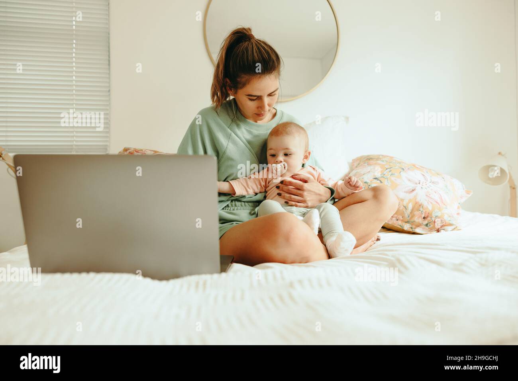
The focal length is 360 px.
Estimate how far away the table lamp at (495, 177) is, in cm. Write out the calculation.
Edges: (478, 170), (516, 216)
Actual span ~ 36.0 cm
Span in pixels = sqrt((516 - 478)**2 + (216 - 170)**2) = 60 px
Distance from the camera = focal length * actual span / span in pixels = 360 * 36.0 / 60 = 216.0 cm
